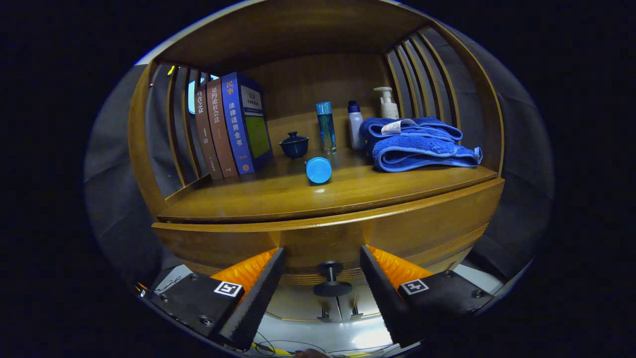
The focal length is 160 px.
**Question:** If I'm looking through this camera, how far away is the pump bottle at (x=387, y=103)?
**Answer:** 325mm

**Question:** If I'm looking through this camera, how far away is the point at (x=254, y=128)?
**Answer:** 344mm

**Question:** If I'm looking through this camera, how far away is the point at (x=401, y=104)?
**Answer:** 363mm

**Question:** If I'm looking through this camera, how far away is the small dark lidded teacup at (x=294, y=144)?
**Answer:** 346mm

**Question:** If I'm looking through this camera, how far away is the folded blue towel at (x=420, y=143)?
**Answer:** 173mm

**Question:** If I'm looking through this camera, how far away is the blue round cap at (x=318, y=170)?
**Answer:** 192mm

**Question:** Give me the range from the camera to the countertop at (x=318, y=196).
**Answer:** 164mm

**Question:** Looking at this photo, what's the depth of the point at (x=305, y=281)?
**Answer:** 142mm

